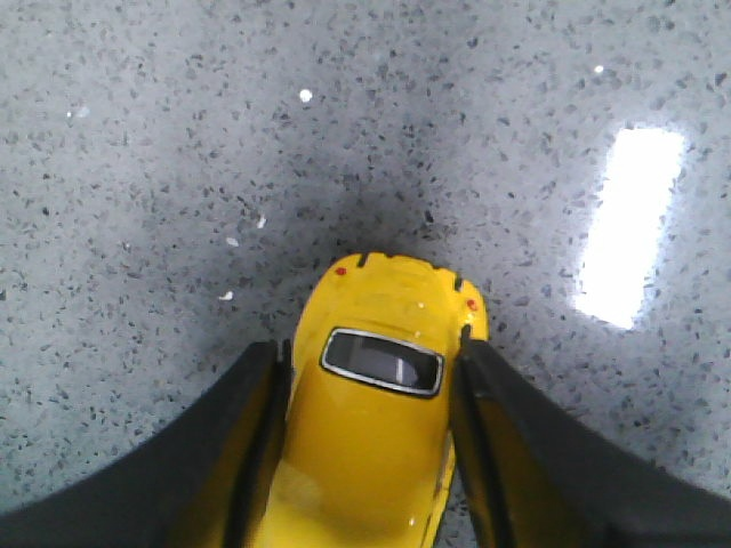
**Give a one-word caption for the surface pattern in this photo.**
Speckled

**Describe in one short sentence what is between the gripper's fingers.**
A yellow object that looks like a toy car is between the gripper's fingers.

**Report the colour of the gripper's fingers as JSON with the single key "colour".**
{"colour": "black"}

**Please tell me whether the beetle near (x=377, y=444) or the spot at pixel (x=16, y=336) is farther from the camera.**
spot at pixel (x=16, y=336)

